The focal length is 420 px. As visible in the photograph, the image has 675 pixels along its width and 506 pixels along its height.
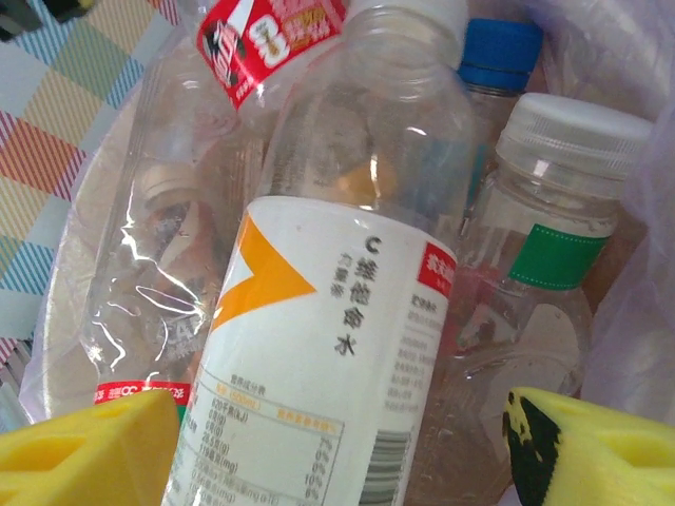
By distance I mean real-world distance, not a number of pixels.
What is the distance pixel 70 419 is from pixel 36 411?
0.141 m

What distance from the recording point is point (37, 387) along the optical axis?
18.7 centimetres

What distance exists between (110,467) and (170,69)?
0.180 metres

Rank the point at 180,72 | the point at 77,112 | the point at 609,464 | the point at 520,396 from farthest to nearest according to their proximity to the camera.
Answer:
the point at 77,112
the point at 180,72
the point at 520,396
the point at 609,464

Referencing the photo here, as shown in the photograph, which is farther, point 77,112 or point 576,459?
point 77,112

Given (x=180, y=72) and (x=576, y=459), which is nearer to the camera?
(x=576, y=459)

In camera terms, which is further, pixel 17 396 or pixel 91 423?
pixel 17 396

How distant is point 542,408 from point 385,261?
0.143ft

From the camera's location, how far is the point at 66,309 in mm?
202

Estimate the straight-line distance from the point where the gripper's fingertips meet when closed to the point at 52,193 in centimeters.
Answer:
74.8

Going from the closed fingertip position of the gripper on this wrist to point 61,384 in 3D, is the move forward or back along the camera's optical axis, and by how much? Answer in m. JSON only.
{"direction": "forward", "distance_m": 0.094}

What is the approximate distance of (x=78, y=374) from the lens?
19.2cm

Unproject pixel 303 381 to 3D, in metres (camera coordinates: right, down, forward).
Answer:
(-0.007, 0.028, 0.092)

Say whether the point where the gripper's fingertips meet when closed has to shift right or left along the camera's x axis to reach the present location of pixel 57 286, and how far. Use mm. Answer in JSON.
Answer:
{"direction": "left", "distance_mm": 137}

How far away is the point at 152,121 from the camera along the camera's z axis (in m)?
0.192

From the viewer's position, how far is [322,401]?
0.091 meters

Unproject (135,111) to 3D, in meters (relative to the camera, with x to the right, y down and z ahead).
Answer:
(-0.095, -0.069, 0.198)

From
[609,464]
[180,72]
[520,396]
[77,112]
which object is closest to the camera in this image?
[609,464]

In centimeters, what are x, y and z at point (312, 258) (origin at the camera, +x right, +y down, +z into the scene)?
(-0.5, 0.1, 9.8)

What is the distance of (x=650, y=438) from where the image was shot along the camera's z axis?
0.069 meters

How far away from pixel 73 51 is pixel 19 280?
380 mm

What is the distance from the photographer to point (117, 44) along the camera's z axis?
654 millimetres

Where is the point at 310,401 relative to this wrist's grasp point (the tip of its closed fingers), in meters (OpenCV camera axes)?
(-0.006, -0.003, -0.001)

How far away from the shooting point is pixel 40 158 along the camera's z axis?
635 mm

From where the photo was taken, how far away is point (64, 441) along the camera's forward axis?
0.070 metres

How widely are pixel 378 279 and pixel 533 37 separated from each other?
0.118 meters

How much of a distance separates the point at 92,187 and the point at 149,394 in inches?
6.62
